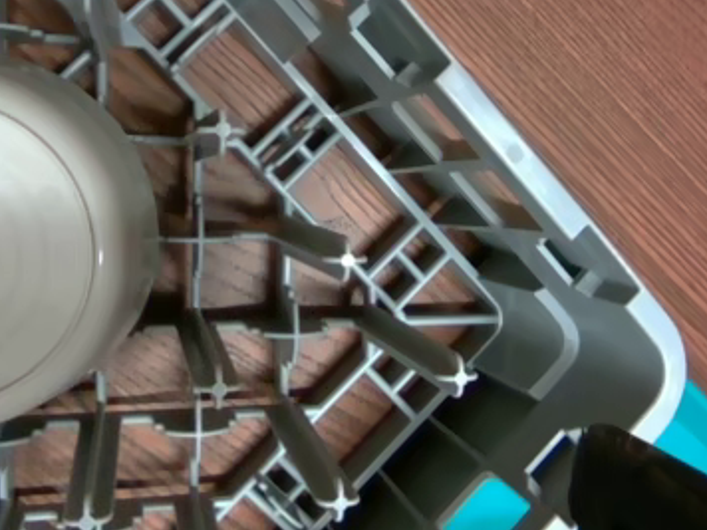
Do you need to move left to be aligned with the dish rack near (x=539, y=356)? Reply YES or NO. NO.
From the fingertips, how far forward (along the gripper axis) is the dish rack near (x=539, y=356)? Estimated 0.136 meters.
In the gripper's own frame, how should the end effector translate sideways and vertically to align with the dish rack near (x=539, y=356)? Move the gripper 0.109 meters right and 0.088 meters down.
